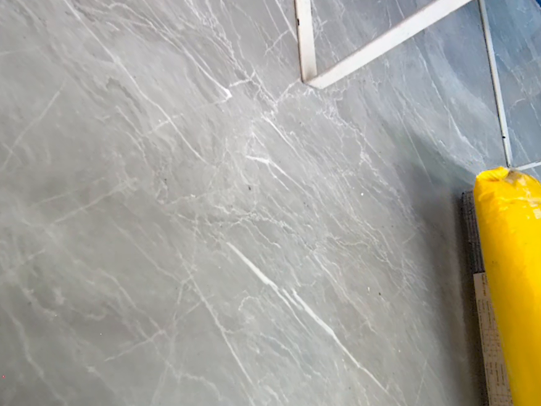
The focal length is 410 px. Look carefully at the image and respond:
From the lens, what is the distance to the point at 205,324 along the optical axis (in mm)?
161

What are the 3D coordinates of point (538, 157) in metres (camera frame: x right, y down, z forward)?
(0.306, -0.048, 0.489)

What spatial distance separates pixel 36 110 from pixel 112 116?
0.084 ft

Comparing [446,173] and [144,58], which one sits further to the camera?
[446,173]

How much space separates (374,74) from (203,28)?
13.6 cm

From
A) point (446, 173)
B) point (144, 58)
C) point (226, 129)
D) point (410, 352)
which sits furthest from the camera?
point (446, 173)

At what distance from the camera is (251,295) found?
7.04 inches

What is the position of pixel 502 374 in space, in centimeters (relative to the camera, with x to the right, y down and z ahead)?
(15.4, 10.7, 27.3)

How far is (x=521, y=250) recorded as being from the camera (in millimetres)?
240

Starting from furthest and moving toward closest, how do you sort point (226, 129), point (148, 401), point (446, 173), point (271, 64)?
point (446, 173) → point (271, 64) → point (226, 129) → point (148, 401)

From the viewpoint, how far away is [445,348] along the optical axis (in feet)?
0.884

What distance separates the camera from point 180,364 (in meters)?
0.150

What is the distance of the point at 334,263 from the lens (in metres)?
0.218

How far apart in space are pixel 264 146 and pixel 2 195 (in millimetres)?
114

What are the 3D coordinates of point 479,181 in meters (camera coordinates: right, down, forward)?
(0.136, -0.012, 0.278)

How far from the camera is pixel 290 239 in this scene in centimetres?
20.2

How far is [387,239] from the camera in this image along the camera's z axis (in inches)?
9.99

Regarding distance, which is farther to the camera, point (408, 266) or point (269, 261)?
point (408, 266)

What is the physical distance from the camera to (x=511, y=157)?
0.431 metres

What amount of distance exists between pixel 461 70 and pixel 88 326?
37.6cm

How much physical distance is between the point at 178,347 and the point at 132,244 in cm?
4.0

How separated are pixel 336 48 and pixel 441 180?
12.5 centimetres

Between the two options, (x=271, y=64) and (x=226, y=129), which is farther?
(x=271, y=64)
